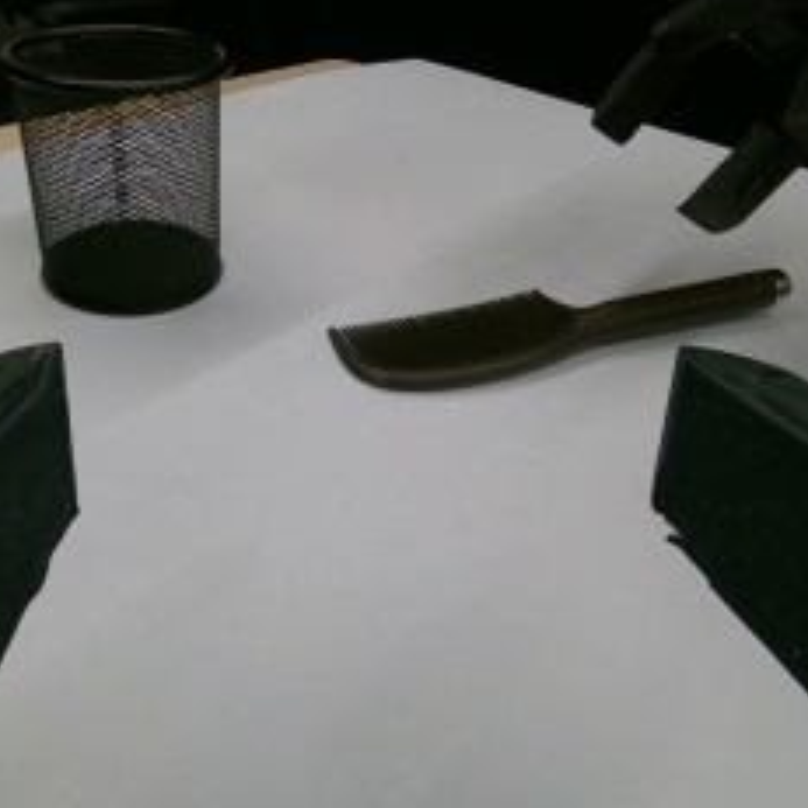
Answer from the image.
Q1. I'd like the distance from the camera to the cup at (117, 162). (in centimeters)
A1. 29 centimeters

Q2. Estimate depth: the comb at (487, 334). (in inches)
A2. 13 inches

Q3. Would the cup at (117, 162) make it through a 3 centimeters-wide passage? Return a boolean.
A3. False

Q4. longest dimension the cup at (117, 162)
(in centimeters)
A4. 12 centimeters

